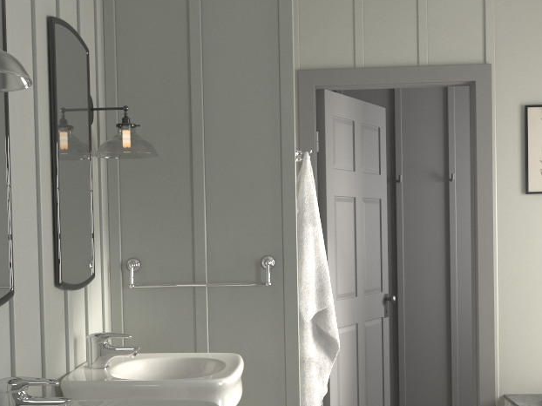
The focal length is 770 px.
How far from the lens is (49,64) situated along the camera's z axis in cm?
240

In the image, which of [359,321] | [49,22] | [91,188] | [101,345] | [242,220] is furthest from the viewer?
[359,321]

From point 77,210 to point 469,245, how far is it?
346cm

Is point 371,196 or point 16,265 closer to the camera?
point 16,265

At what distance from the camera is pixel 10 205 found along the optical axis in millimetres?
1960

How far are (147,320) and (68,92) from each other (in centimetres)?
101

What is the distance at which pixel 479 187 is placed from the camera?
4067 millimetres

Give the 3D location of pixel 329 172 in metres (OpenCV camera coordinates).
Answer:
(0.32, -0.16, 4.19)

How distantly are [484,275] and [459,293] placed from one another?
1.35m

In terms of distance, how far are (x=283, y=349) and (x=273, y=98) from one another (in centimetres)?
101

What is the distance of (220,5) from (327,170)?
130 centimetres

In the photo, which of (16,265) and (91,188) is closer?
(16,265)

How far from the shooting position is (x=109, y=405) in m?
1.98

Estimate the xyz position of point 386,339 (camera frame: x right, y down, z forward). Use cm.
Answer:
(72, 85, 477)

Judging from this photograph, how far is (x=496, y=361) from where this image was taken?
13.3 feet

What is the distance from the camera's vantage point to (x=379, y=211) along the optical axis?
15.6 ft

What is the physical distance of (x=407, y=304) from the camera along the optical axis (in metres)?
5.37

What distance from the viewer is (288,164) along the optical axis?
10.1 feet

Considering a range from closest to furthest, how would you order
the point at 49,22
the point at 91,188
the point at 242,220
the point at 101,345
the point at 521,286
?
the point at 49,22 < the point at 101,345 < the point at 91,188 < the point at 242,220 < the point at 521,286

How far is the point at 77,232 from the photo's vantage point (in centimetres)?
257

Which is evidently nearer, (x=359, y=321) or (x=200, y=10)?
(x=200, y=10)

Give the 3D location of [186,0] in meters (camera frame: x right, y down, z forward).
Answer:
(-0.34, -0.81, 3.13)

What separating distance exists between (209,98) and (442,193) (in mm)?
2717
